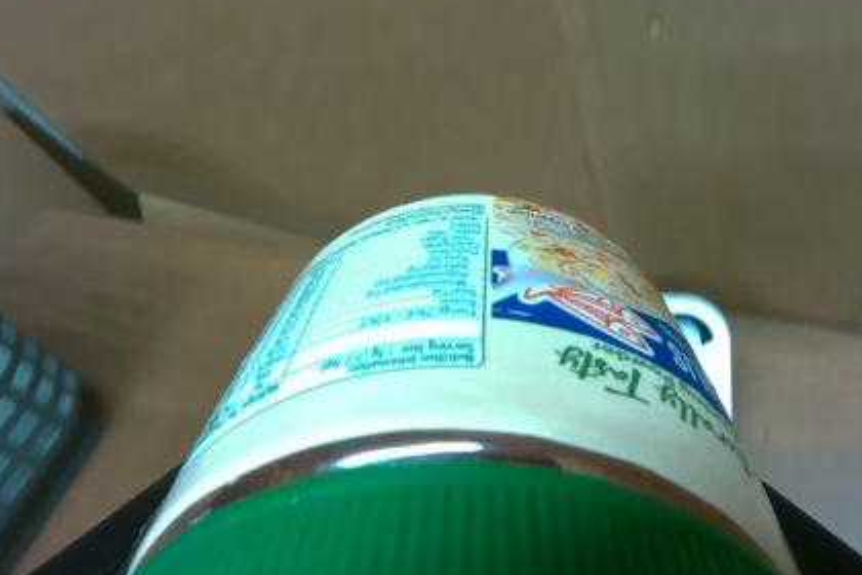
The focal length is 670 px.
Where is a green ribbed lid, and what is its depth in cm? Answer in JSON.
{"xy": [464, 537], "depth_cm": 5.2}
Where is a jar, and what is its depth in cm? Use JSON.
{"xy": [468, 458], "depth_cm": 5.7}
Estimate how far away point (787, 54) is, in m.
0.276
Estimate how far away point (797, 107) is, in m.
0.295
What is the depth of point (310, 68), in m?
0.435
